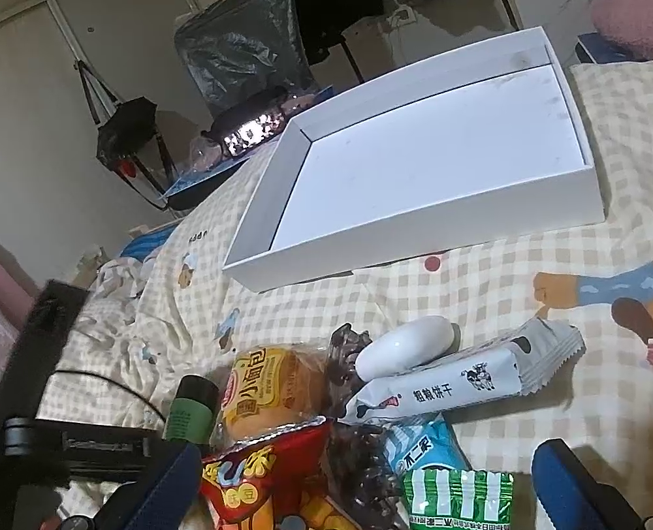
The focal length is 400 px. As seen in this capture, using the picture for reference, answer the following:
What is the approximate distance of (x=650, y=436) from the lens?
9.4 cm

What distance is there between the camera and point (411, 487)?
12.7 cm

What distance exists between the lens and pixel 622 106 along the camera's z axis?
0.658 ft

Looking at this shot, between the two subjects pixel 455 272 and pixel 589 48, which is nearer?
pixel 455 272

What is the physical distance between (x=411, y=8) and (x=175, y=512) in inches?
74.40

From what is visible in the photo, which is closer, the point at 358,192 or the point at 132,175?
the point at 358,192

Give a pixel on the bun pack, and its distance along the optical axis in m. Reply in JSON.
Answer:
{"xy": [275, 386], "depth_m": 0.208}

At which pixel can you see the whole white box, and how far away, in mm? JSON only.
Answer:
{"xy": [428, 245], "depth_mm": 228}

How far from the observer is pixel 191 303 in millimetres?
431

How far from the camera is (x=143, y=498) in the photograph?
7.6 centimetres

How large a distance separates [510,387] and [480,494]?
38 mm

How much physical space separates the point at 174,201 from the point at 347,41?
110.7cm

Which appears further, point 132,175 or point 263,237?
point 132,175

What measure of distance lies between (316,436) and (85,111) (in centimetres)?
179.3

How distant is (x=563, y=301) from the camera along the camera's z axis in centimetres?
15.1

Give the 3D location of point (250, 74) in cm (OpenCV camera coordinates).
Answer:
(-25.5, -62.4, 119.8)

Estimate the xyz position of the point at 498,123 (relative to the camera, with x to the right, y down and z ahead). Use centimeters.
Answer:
(12.1, -10.8, 26.3)

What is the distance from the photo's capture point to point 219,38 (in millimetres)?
1163

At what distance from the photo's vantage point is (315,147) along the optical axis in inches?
16.32
